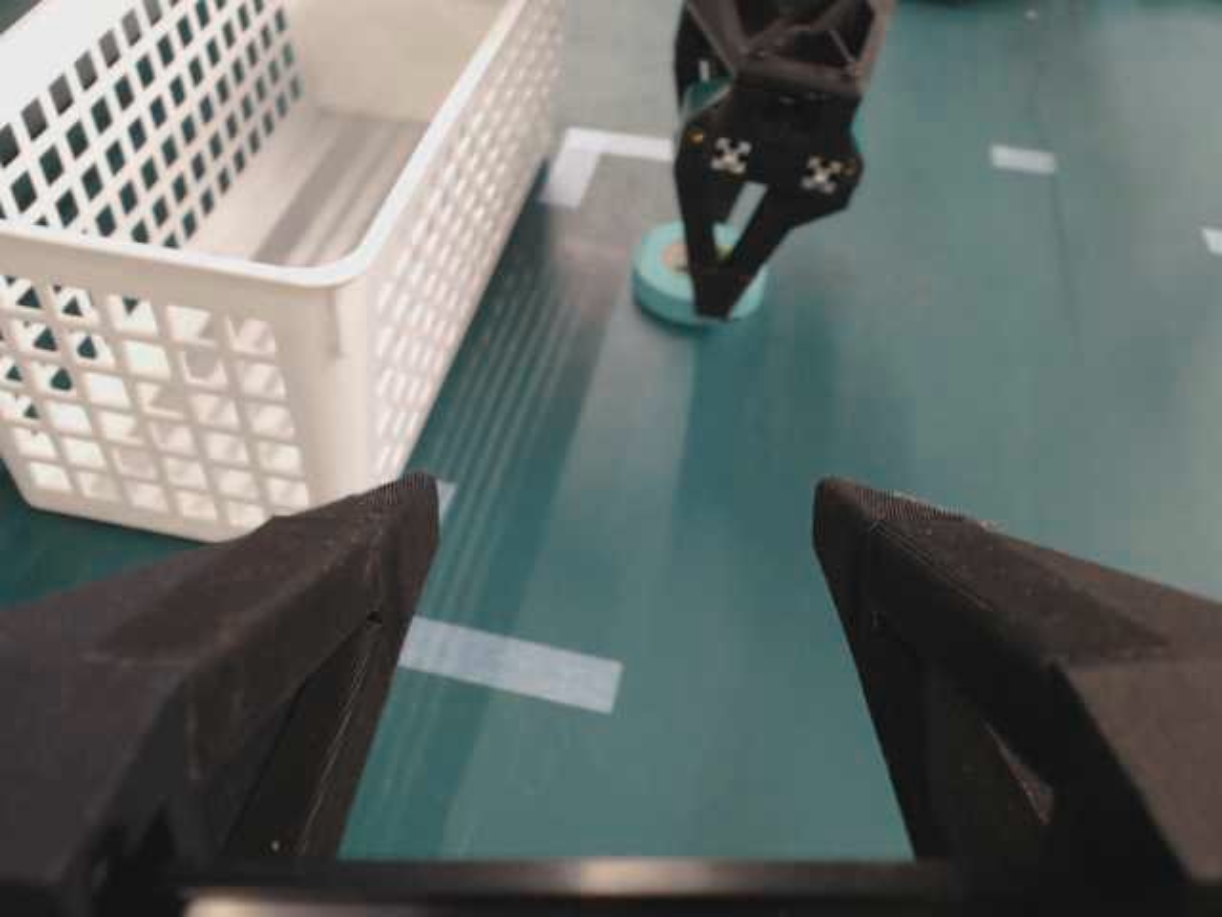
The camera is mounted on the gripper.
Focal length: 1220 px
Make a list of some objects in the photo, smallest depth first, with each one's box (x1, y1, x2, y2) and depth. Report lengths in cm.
green tape roll: [634, 222, 768, 327]; 46.5 cm
white plastic basket: [0, 0, 563, 541]; 47.5 cm

